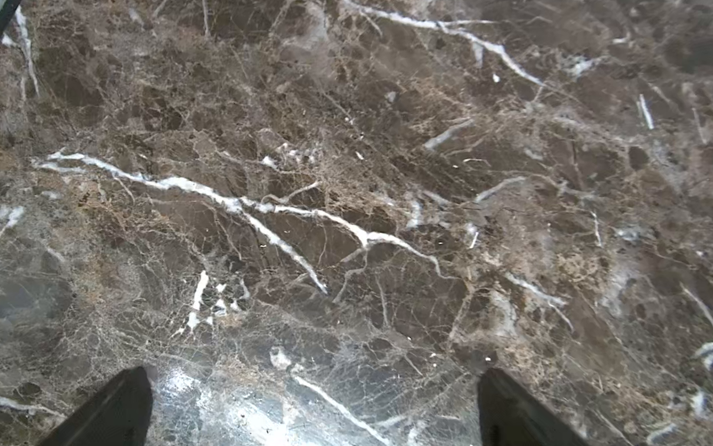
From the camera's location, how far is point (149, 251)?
0.754ft

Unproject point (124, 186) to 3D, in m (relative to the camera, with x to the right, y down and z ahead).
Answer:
(-0.173, -0.026, 0.227)

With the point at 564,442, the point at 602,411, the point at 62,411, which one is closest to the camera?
the point at 564,442

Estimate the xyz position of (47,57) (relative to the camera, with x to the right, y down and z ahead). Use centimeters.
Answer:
(-23.7, -11.9, 21.9)

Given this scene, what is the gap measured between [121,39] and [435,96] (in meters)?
0.247

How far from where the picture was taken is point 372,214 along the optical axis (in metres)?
0.255

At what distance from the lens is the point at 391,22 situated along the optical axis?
0.855 ft

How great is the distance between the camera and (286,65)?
0.247 m

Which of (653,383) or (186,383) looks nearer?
(186,383)

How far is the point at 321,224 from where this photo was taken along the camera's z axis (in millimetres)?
249

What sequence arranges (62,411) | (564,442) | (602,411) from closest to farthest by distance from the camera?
(564,442), (62,411), (602,411)

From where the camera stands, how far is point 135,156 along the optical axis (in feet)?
0.751

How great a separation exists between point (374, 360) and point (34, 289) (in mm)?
252

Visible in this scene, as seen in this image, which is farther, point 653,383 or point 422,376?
point 653,383

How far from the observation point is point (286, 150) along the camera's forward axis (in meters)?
0.246

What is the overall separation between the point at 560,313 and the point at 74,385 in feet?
1.165

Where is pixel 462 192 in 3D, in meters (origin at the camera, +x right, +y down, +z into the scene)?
(0.077, -0.023, 0.266)

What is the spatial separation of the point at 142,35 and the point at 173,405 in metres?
0.259

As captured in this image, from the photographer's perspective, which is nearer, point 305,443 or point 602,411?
point 305,443

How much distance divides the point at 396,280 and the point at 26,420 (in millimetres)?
280

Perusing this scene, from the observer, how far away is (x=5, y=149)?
0.214 meters

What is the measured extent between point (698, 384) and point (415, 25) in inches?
12.70

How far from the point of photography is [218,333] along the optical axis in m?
0.237
